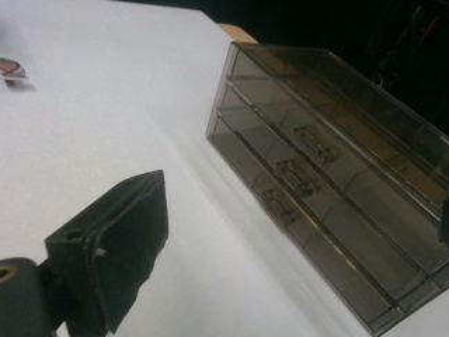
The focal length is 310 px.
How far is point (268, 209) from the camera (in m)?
0.265
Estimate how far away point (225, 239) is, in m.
0.234
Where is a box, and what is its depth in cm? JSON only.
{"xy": [345, 164], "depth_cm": 20.4}
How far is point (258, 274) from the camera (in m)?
0.221
